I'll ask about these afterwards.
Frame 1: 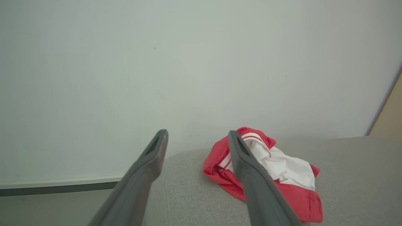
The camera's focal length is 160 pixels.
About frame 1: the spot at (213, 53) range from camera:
0.556m.
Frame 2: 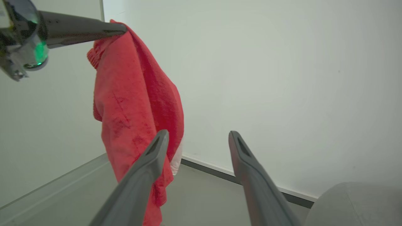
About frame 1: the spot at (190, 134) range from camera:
0.677m.
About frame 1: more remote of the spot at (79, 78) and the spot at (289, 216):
The spot at (79, 78).
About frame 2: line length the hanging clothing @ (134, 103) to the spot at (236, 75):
0.567m.
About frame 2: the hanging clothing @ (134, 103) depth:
0.177m.
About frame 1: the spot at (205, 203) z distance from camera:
0.272m.
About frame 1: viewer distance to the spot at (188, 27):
0.503m.
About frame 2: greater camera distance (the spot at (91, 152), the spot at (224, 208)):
The spot at (91, 152).
